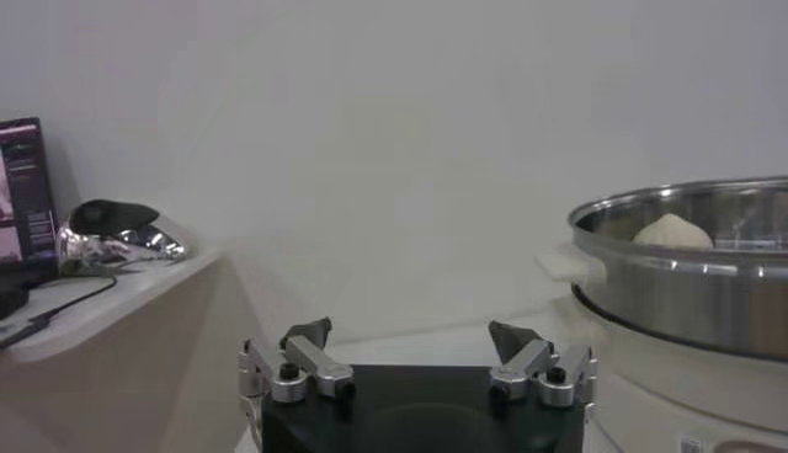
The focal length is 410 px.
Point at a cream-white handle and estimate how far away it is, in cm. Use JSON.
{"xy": [570, 266], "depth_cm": 36.3}
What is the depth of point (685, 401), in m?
0.315
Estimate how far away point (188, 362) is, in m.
0.752
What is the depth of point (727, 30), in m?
0.620
